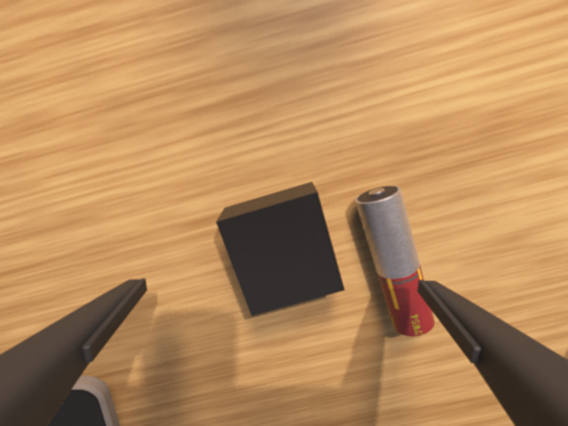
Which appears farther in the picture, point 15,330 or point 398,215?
point 15,330

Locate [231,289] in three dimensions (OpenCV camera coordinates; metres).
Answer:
(-0.025, 0.036, 0.151)

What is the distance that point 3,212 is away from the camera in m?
0.138

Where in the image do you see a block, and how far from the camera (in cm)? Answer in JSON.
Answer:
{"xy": [280, 248], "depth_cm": 12.3}

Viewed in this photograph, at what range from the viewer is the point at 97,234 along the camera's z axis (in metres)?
0.142

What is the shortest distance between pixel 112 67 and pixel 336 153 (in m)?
0.094

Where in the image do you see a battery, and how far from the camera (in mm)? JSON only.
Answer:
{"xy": [395, 258], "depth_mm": 128}

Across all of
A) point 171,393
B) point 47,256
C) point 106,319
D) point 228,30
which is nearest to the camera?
point 106,319

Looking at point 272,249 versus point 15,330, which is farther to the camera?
point 15,330

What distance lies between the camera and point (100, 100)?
126mm

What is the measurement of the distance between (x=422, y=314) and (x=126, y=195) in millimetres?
137

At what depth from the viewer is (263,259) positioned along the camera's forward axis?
124 millimetres

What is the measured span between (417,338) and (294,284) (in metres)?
0.079

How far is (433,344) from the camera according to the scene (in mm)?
162

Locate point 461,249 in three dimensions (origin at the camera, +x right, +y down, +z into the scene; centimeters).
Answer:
(8.2, 1.7, 14.7)

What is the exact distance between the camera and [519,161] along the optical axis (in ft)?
0.448

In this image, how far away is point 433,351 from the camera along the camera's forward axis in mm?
163

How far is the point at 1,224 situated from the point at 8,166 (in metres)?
0.027

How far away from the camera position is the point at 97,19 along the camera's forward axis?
0.389ft
